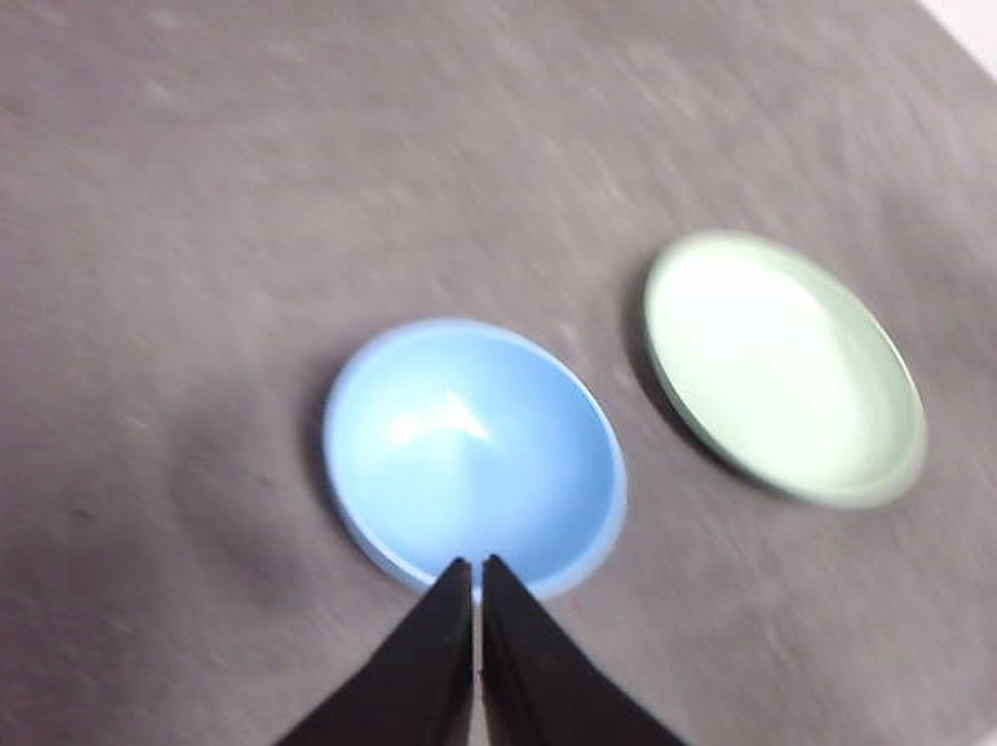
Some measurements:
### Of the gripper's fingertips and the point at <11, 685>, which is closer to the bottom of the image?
The point at <11, 685>

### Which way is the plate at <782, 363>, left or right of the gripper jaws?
Right

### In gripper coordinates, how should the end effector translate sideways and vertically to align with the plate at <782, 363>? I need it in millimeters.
Right by 202 mm, then down by 84 mm

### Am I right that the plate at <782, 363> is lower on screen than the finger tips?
No

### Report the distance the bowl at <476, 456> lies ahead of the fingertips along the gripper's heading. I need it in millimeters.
240 mm

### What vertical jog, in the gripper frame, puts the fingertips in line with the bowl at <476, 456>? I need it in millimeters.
Down by 89 mm

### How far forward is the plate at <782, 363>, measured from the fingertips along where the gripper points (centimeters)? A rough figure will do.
38 cm

